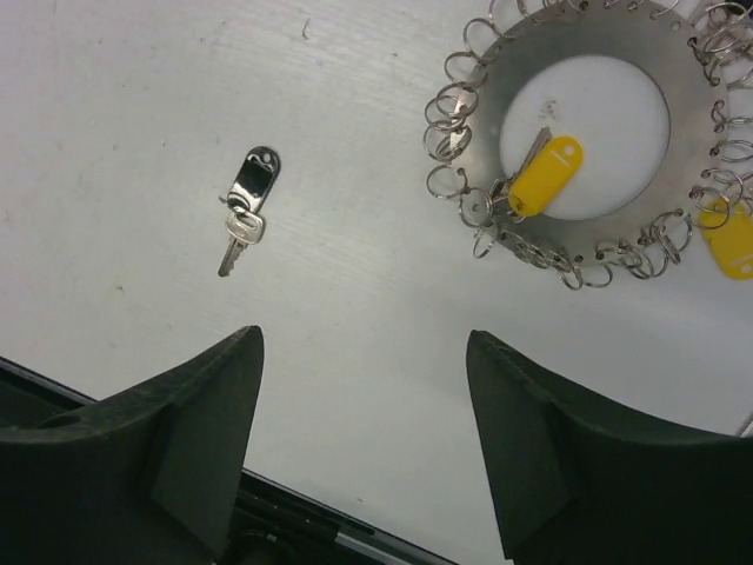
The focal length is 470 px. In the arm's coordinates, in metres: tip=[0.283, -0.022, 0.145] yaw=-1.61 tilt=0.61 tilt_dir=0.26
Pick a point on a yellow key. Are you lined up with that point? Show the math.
Yellow key: pixel (550, 171)
Going straight down, the gripper lands at: (415, 245)
Gap right in the picture ≈ 0.074 m
Gap up in the picture ≈ 0.047 m
Picture right, in the arm's axes = (cos(yaw), sin(yaw)) = (cos(-1.61), sin(-1.61)) = (-0.039, -0.999)
Picture up, in the arm's axes = (-sin(yaw), cos(yaw)) = (0.999, -0.039)
Move = gap right · picture right + gap up · picture up = 0.074 · (-0.039, -0.999) + 0.047 · (0.999, -0.039) = (0.044, -0.076) m
New position = tip + move = (0.283, -0.022) + (0.044, -0.076) = (0.327, -0.098) m
Distance to move = √(0.044² + (-0.076)²) = 0.088 m
Lined up (within 0.02 m)? 0.088 ≥ 0.02, so no
